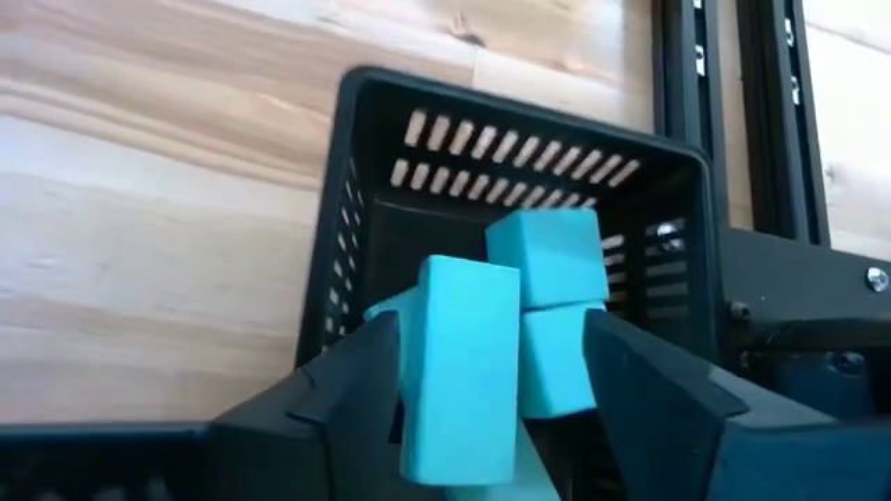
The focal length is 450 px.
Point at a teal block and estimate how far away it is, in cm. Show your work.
Location: (543, 242)
Edges: (540, 209), (552, 305)
Apparent size = √((552 − 540)² + (305 − 209)²) = 97 px
Physical size ≈ 3.1 cm
Distance from the camera = focal length × physical size ÷ apparent size = 450 × 3.1 ÷ 97 = 14.4 cm
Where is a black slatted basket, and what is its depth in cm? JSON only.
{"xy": [450, 155], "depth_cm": 14.1}
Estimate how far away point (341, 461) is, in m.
0.07
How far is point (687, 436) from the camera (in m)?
0.07
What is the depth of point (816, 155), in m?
0.21
